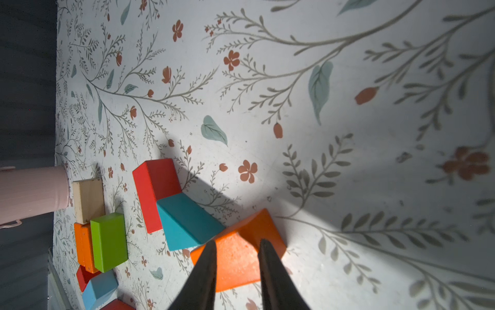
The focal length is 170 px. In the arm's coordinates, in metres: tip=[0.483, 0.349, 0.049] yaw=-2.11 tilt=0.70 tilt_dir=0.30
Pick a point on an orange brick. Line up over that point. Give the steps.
Orange brick: at (235, 268)
Going straight down, the gripper lands at: (246, 246)
Error right in the image ≈ -0.007 m
Error up in the image ≈ -0.015 m
Image right, in the arm's axes = (cos(yaw), sin(yaw)) = (cos(-2.11), sin(-2.11)) = (-0.513, -0.858)
Image up, in the arm's axes = (-sin(yaw), cos(yaw)) = (0.858, -0.513)
Move = error right × image right + error up × image up = -0.007 × (-0.513, -0.858) + (-0.015) × (0.858, -0.513) = (-0.009, 0.014) m
New position = tip + move = (0.483, 0.349) + (-0.009, 0.014) = (0.474, 0.363) m
Distance to move = √((-0.009)² + 0.014²) = 0.017 m
Lined up before moving (within 0.02 m)? 0.017 < 0.02, so yes
